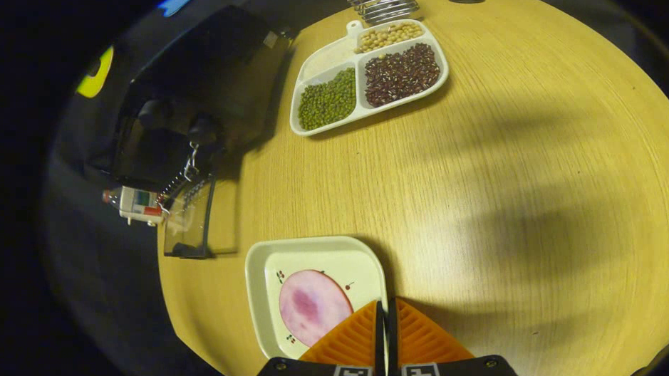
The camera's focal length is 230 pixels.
### Figure out whether the divided white tray at (367, 76) or the pale wooden desk at (530, 183) is nearer the camera.
the pale wooden desk

### what depth is the surface at (501, 273) at
Roughly is fine.
0.10 meters

### The surface at (371, 122) or the white square plate at (362, 271), which one's closer?
the white square plate at (362, 271)

### How far is the surface at (293, 122) from where the picture was taken? Roughly is fine.
0.22 meters

### Estimate the distance between the camera and the surface at (207, 191). Roughly is fine.
0.26 meters

### The surface at (301, 110) vs the surface at (338, 283): how much deeper into the scene is the first? Roughly is fine.
0.07 meters

